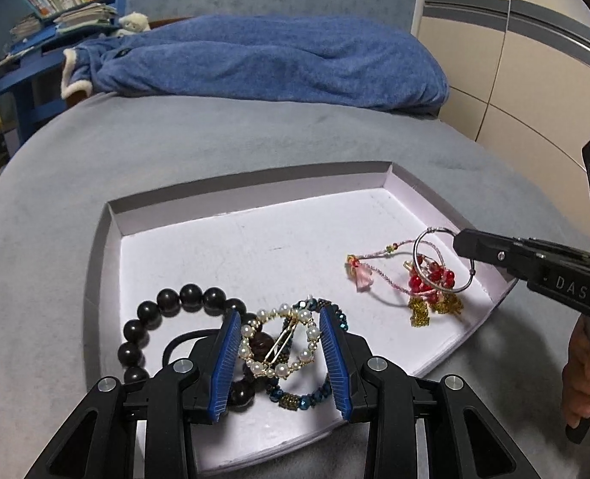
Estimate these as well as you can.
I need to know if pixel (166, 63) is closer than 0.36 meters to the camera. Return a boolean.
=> False
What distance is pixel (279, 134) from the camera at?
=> Roughly 0.412 meters
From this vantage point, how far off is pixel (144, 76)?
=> Roughly 0.588 meters
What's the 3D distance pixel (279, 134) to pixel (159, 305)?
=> Roughly 0.352 meters
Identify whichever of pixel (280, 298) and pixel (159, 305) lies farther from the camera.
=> Pixel (280, 298)
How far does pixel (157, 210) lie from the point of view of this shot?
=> Roughly 0.192 meters
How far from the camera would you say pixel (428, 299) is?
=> Roughly 0.176 meters
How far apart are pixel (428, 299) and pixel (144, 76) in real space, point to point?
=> Roughly 0.879 meters
